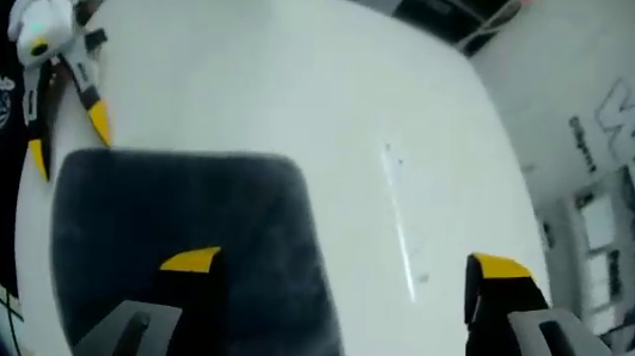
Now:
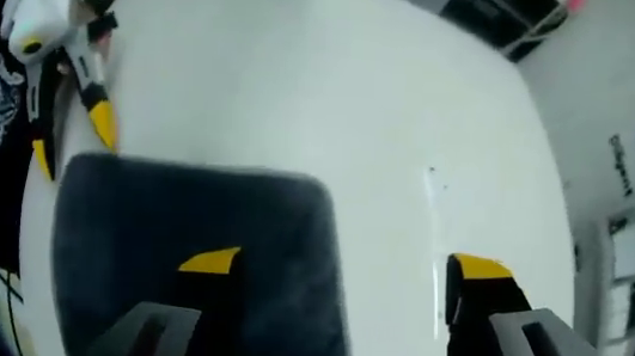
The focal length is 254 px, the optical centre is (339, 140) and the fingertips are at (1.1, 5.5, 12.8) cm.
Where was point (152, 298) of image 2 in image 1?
[136, 295]
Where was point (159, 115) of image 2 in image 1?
[146, 113]
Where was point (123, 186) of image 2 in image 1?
[116, 178]
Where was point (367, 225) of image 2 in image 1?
[336, 197]
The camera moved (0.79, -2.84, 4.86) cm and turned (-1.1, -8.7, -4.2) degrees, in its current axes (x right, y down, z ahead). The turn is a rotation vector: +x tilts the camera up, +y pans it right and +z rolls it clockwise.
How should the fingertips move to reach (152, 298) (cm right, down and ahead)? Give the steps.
Same point in image 1: (136, 295)
Lens distortion: too large to triangulate
Depth by eye ≈ 15.7 cm
Right of the camera ≈ -17.9 cm
Down from the camera ≈ 15.2 cm
Offset = (right, down, depth) - fingertips = (-17.9, 15.2, 15.7) - (1.1, 5.5, 12.8) = (-19.0, 9.7, 2.9) cm
Between the fingers? no
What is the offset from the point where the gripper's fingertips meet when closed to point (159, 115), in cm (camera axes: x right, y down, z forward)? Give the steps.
Same point in image 1: (146, 113)
Lens distortion: too large to triangulate
Depth by eye ≈ 24.4 cm
Right of the camera ≈ -21.2 cm
Down from the camera ≈ -2.9 cm
Offset = (right, down, depth) - fingertips = (-21.2, -2.9, 24.4) - (1.1, 5.5, 12.8) = (-22.3, -8.4, 11.6) cm
Between the fingers? no
